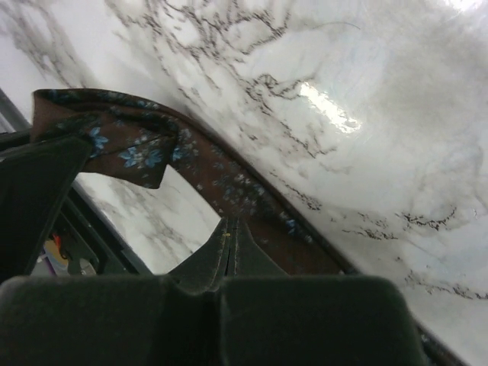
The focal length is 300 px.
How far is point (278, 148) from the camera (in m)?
0.148
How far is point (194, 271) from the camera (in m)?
0.082
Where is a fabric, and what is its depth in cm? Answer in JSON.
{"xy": [138, 136], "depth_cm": 15.0}
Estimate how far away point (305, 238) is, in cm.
15.0
